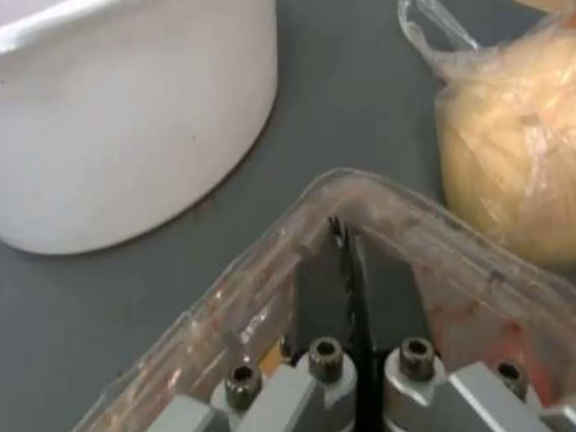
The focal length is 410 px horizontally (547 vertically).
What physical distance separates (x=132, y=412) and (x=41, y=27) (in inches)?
4.12

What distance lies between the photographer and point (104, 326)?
0.597 feet

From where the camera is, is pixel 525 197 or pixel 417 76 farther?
pixel 417 76

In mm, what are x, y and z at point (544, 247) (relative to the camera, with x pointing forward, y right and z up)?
(145, 94, -9)

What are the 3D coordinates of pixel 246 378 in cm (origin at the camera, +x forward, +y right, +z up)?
(9.0, -0.9, -2.7)

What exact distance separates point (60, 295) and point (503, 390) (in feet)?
0.631

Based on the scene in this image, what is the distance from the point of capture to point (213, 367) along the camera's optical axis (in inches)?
6.41

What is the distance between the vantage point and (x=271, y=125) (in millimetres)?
247

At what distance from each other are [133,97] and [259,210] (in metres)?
0.067

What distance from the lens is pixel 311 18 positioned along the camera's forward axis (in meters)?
0.314

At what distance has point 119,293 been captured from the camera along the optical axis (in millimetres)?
190

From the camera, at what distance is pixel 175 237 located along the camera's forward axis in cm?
20.3

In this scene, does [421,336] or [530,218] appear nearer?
[421,336]

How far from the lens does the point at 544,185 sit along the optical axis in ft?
0.447

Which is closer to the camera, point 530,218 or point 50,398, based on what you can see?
point 530,218

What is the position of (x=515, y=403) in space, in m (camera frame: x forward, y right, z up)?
(0.069, 0.040, -0.025)

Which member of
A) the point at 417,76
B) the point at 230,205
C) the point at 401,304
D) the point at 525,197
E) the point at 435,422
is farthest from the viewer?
the point at 417,76

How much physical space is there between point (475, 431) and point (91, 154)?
162 millimetres

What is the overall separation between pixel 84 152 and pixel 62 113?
0.64 inches

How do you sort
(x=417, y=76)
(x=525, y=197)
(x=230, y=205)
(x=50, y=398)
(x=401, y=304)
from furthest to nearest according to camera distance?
(x=417, y=76), (x=230, y=205), (x=50, y=398), (x=525, y=197), (x=401, y=304)

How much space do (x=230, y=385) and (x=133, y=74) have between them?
0.376 feet

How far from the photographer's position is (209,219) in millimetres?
206

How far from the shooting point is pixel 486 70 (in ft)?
0.499
